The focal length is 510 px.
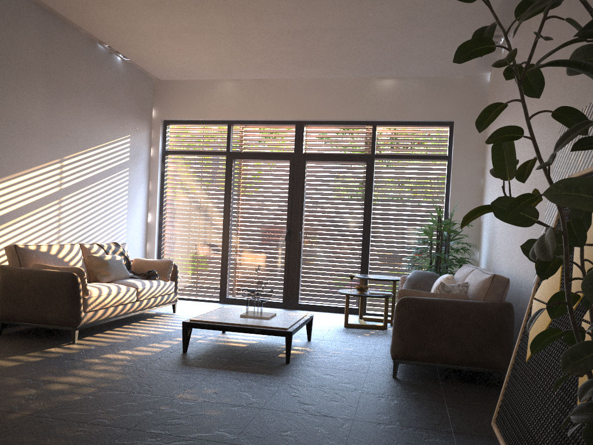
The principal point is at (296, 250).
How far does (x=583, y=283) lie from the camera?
1.18 m

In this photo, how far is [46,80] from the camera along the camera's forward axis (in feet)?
19.2

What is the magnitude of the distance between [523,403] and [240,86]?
6.54 metres

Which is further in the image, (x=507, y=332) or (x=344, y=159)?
(x=344, y=159)

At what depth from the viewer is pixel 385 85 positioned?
7512mm

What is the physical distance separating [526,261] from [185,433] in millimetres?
3167

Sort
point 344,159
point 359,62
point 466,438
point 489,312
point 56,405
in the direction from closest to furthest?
point 466,438
point 56,405
point 489,312
point 359,62
point 344,159

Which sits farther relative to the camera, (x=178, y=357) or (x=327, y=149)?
(x=327, y=149)

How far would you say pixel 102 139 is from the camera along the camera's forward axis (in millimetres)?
6987

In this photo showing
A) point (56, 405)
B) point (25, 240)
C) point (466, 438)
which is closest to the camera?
point (466, 438)

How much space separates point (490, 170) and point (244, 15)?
3.91 meters

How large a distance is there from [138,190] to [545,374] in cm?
674

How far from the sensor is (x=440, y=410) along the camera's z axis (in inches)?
138

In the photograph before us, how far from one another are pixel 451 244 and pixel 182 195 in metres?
4.30

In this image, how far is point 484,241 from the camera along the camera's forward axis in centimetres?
680

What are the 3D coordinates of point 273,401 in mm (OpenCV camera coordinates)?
(-160, 1033, 3508)

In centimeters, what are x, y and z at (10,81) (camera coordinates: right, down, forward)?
(-297, -175, 533)

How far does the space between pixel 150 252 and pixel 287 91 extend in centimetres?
337

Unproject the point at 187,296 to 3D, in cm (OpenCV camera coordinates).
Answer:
(-179, 75, 840)

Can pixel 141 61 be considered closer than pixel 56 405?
No

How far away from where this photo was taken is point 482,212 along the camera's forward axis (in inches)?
91.3

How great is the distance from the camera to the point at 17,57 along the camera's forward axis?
540cm

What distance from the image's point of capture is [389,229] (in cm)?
771
